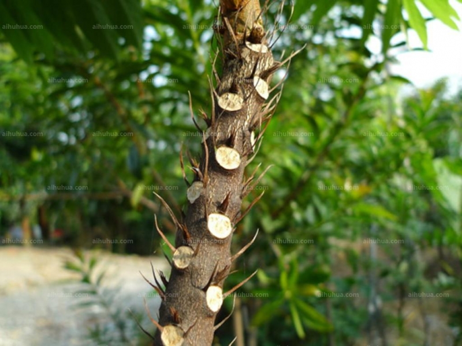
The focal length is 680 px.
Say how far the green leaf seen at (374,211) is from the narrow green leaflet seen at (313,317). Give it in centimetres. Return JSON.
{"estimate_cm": 30.0}
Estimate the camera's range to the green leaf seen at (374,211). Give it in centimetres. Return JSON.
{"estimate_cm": 165.3}
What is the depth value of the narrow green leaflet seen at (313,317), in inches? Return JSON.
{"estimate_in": 62.2}
